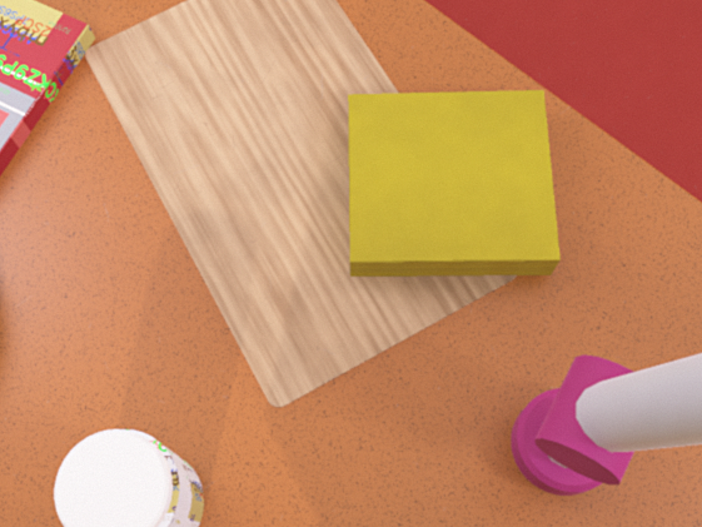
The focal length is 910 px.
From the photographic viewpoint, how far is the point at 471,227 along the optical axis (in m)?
0.688

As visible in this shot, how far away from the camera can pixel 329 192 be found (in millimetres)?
738

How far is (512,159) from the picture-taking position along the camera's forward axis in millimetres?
707

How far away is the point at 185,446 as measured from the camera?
2.204 feet

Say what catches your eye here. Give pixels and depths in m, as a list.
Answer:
- box (451, 184): 0.700 m

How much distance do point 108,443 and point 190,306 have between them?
176 mm

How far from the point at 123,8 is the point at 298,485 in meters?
0.447

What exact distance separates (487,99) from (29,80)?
38.2 cm

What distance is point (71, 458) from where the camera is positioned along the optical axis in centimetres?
54.9

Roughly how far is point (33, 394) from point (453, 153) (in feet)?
1.225

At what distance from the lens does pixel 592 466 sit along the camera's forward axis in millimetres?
549

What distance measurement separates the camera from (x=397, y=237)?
27.02 inches

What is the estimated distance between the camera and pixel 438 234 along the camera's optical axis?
687 mm

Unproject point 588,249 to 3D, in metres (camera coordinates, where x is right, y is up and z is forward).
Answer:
(0.185, 0.011, 0.721)

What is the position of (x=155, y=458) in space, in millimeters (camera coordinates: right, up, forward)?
(-119, -119, 549)

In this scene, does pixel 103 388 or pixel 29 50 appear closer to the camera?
pixel 103 388
